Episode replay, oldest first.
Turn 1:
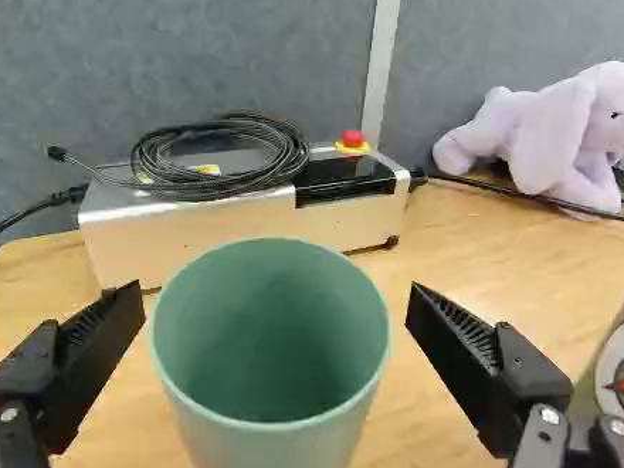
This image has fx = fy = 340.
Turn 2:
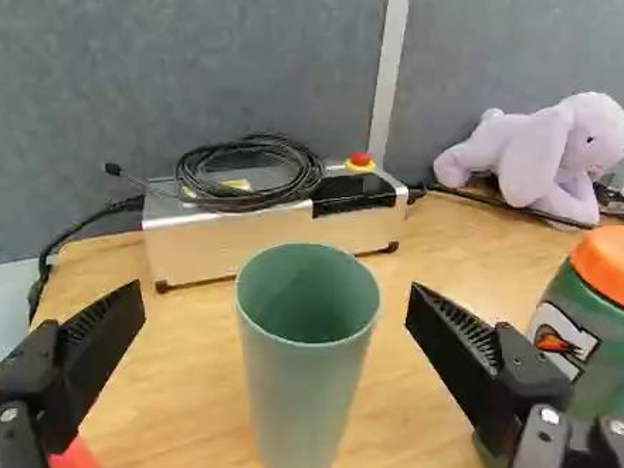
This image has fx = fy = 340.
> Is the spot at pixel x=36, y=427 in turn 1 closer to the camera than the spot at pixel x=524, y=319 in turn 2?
Yes.
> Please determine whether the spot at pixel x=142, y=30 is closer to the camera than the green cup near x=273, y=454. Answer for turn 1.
No.
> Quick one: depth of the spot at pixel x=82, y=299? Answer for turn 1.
13.5 in.
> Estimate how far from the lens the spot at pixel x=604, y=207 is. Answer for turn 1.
21.5 in.
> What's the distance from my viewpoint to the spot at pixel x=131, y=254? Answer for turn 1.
12.8 in.
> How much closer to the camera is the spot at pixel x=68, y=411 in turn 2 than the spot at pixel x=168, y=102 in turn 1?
13.3 in.
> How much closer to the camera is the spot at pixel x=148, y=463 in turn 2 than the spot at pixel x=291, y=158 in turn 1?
4.0 in.
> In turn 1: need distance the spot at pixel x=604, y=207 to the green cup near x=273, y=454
25.2 in.
